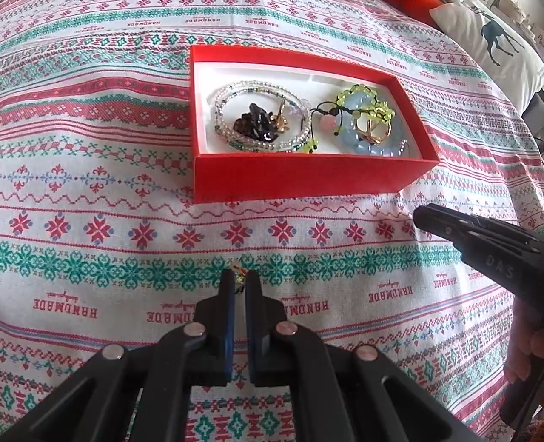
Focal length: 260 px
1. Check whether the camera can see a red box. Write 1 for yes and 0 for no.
1
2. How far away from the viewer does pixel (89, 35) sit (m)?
0.170 m
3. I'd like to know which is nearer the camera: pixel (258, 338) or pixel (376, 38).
Pixel (258, 338)
